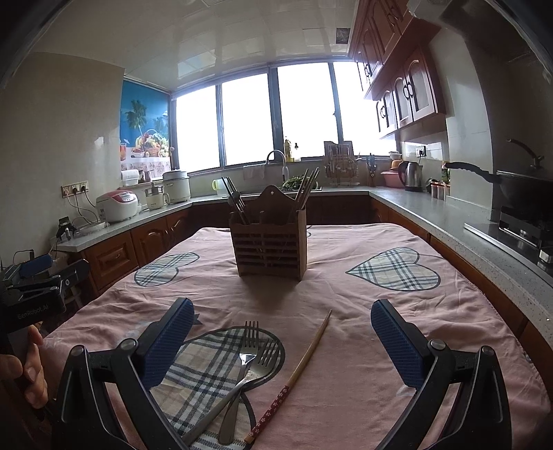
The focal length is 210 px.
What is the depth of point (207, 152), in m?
2.342
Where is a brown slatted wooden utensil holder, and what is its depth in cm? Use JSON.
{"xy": [275, 247], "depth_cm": 41.9}
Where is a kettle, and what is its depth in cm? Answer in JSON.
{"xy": [410, 172], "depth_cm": 133.8}
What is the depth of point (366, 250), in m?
0.528
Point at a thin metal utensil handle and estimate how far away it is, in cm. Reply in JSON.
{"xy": [225, 400], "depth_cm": 17.0}
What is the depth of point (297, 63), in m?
1.792
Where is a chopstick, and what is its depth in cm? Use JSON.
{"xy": [281, 397], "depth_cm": 17.3}
